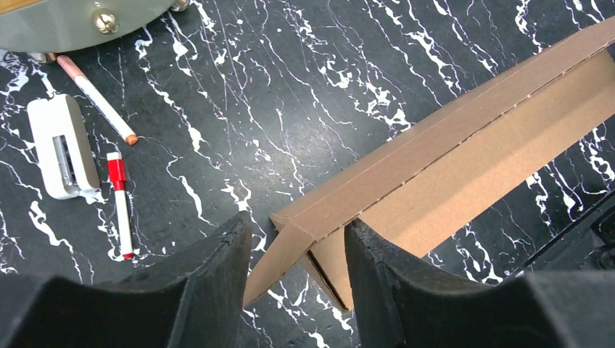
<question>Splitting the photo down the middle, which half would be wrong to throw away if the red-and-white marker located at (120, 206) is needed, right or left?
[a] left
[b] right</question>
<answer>a</answer>
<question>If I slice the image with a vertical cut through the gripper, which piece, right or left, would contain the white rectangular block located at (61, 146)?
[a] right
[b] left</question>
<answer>b</answer>
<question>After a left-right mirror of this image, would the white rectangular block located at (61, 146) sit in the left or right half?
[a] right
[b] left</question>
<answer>a</answer>
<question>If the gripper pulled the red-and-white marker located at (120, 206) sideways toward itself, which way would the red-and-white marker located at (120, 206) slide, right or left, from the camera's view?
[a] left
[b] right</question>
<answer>b</answer>
